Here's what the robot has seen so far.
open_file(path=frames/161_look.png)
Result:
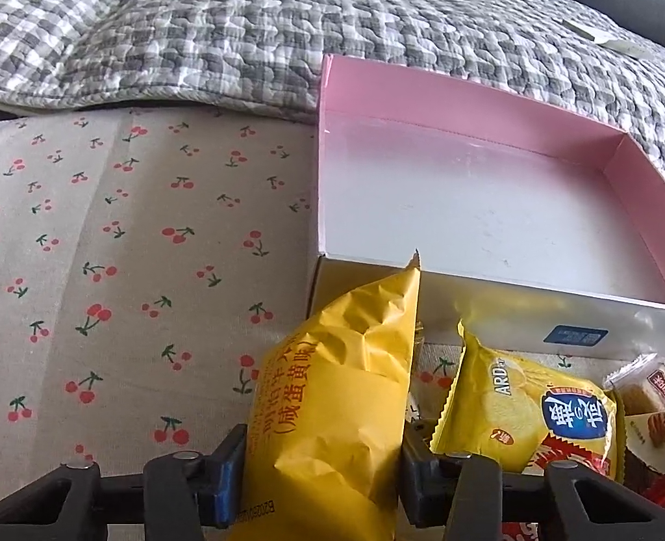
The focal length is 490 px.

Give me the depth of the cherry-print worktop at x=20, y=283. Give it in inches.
8.1
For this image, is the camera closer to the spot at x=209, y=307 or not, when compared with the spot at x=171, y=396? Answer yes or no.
no
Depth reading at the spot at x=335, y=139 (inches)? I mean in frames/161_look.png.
12.4
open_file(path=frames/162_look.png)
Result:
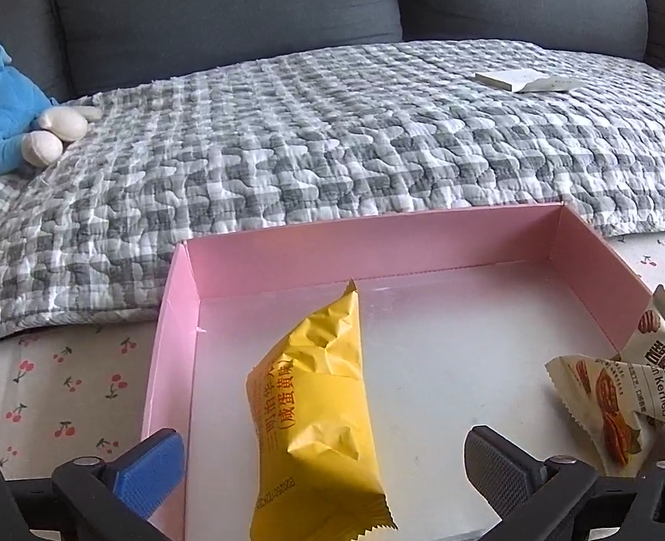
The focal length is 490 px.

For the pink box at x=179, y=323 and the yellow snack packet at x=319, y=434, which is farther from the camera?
pink box
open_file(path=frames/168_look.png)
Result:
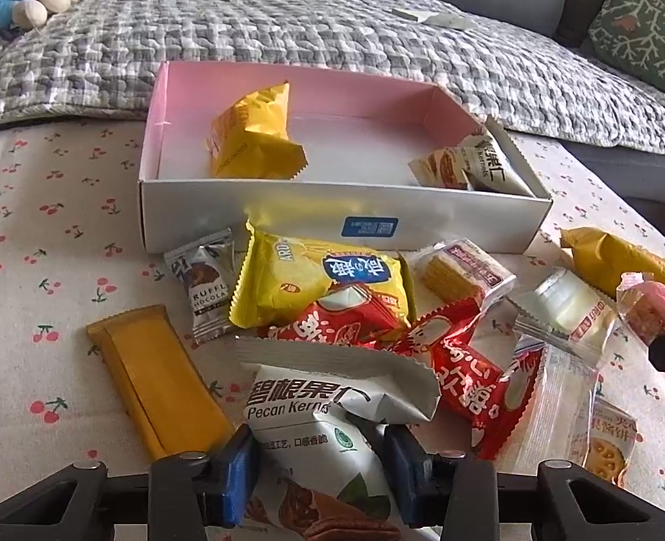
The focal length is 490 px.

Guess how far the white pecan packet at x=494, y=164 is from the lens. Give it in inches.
11.8
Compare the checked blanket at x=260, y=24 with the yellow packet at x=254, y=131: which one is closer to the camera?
yellow packet
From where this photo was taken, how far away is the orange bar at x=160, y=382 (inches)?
7.4
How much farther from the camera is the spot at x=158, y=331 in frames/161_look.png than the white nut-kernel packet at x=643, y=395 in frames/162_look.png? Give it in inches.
1.5
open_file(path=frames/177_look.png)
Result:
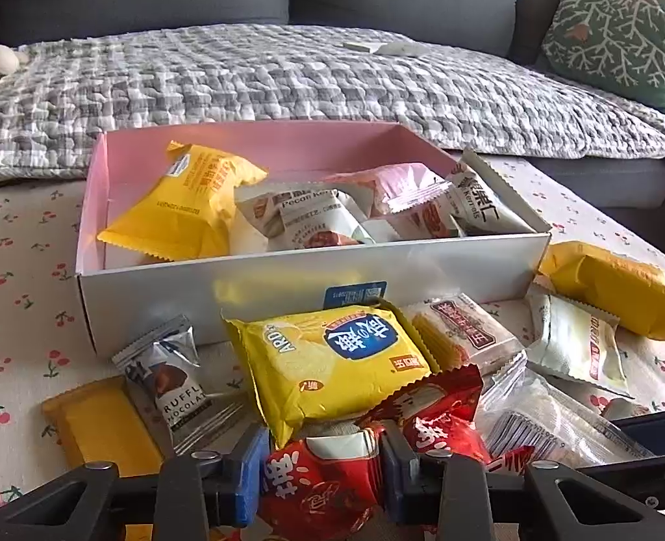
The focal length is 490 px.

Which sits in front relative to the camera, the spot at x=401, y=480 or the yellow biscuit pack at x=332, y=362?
spot at x=401, y=480
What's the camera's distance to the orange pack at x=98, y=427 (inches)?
6.6
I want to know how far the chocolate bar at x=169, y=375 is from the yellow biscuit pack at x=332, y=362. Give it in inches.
2.6
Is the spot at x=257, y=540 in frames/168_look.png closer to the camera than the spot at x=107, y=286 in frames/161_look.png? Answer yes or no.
yes
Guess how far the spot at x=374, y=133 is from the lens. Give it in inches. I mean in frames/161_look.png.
12.8
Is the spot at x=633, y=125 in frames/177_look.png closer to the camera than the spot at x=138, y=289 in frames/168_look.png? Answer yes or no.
no
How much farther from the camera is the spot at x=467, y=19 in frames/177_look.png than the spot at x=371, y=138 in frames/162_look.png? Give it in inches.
24.5
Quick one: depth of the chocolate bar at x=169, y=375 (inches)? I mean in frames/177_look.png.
7.2
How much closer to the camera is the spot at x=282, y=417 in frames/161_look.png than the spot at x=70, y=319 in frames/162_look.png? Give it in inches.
6.3
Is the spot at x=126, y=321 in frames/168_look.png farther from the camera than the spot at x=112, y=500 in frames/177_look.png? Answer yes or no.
yes
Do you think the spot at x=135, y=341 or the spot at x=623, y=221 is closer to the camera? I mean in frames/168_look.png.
spot at x=135, y=341
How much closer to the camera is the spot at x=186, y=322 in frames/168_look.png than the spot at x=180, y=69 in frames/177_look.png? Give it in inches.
8.5
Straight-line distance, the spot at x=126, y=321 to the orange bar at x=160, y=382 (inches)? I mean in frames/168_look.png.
1.7
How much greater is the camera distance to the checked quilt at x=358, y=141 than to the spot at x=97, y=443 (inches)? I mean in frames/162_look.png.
5.2
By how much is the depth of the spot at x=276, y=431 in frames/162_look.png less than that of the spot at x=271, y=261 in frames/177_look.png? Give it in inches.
1.9
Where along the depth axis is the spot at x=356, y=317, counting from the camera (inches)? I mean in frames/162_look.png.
8.1
